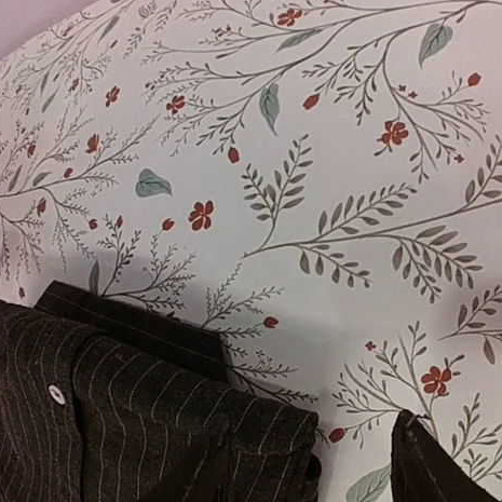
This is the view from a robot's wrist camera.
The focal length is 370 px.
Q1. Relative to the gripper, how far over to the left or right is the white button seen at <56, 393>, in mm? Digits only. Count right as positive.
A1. -124

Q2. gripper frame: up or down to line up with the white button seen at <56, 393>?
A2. down

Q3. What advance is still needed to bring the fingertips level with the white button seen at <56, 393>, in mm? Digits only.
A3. 35

